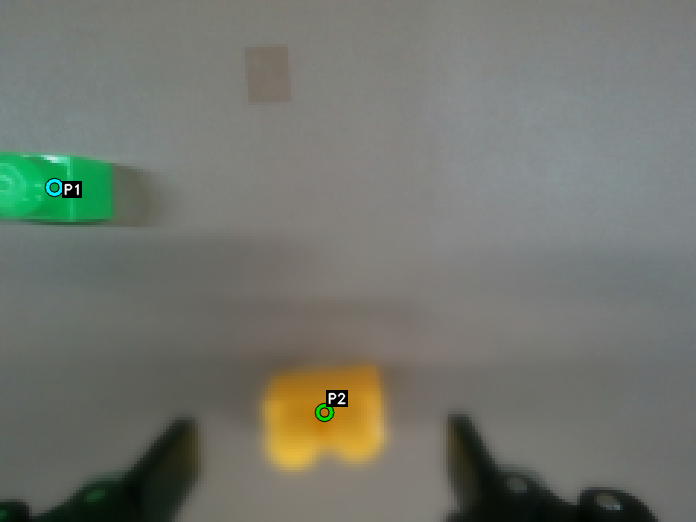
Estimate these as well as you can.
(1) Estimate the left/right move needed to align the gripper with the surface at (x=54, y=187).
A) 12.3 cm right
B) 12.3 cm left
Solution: B
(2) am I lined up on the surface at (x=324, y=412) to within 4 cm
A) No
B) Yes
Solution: B
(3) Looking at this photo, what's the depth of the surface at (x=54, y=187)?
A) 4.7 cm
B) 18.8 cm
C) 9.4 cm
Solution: B
